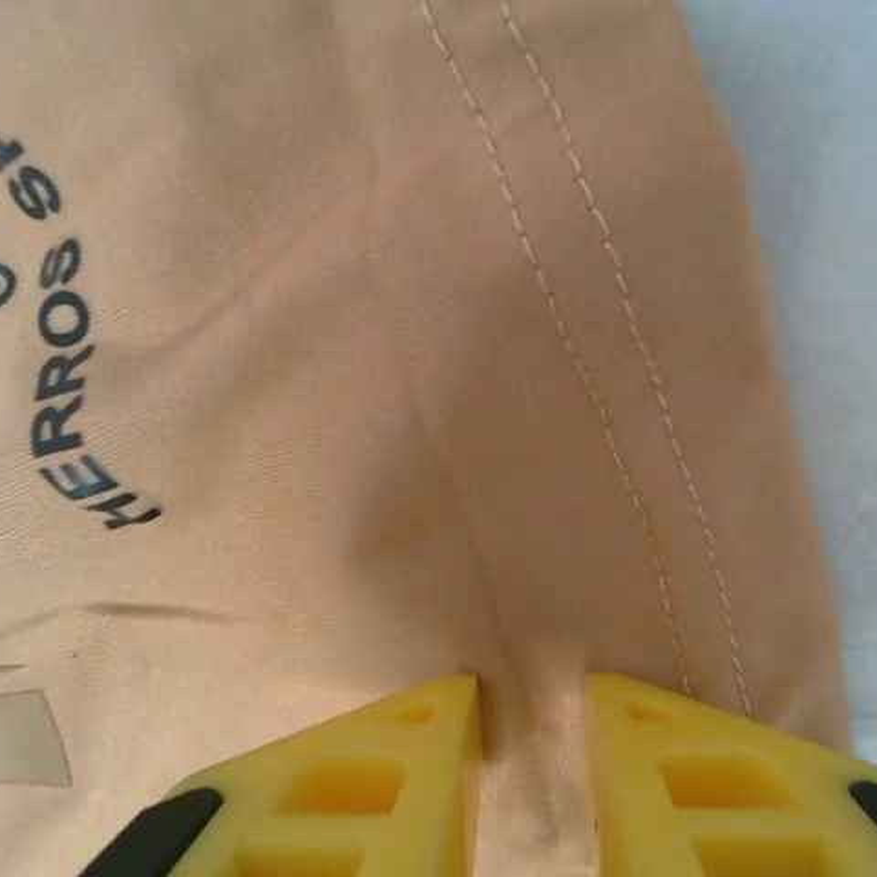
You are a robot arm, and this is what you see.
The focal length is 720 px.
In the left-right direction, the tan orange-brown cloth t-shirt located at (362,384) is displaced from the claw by 0.019 metres left.
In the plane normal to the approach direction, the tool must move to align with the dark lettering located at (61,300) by 0.054 metres left and 0.051 metres up.
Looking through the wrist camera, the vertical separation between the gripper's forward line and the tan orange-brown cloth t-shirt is 0.043 metres up.
